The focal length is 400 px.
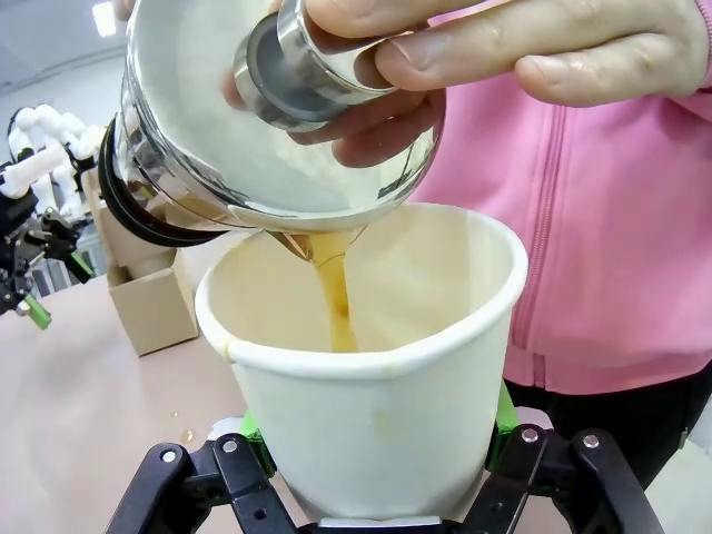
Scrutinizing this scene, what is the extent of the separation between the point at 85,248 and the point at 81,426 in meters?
1.751

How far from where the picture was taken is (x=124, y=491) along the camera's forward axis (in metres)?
0.251

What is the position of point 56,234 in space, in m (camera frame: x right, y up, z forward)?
(-0.358, 0.049, 0.388)

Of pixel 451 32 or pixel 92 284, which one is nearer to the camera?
pixel 451 32

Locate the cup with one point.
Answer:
(378, 388)

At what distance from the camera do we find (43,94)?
4245 millimetres

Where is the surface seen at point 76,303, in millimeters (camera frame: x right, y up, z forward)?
(-503, -50, 605)

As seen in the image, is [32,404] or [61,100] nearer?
[32,404]

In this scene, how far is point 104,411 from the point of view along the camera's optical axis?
1.120 feet

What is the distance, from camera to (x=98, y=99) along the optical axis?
4.719 meters

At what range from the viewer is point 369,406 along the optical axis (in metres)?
0.070

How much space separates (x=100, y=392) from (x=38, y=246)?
17.9cm

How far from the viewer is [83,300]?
0.611m

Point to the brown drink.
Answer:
[333,295]

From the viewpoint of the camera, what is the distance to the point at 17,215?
1.022ft

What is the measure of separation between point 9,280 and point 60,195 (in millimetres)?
2688

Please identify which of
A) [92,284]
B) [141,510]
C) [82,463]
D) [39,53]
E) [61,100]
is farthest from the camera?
[61,100]

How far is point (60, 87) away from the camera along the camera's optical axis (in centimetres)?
434.9
